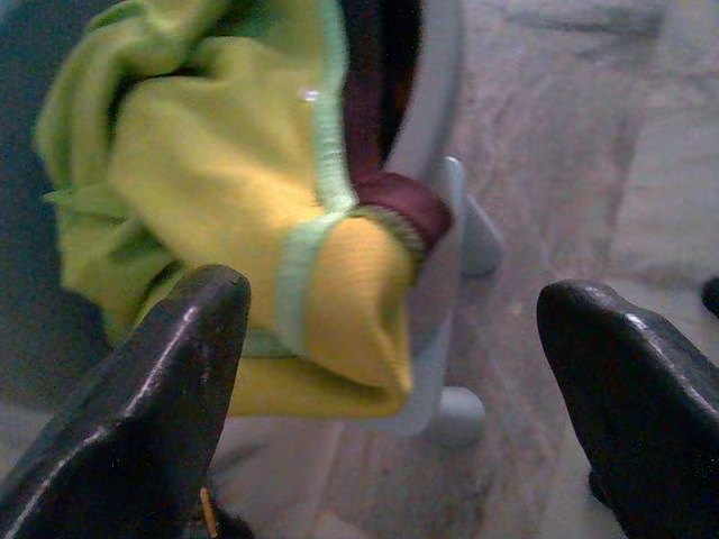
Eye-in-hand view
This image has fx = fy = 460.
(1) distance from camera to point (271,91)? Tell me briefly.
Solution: The camera is 17.2 cm from point (271,91).
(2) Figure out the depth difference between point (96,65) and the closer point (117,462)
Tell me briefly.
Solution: 14.0 cm farther.
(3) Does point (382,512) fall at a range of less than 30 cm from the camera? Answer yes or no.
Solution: no
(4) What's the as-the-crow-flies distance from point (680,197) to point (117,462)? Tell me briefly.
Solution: They're about 80.9 cm apart.
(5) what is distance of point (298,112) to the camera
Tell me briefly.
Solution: Depth: 16.6 cm.
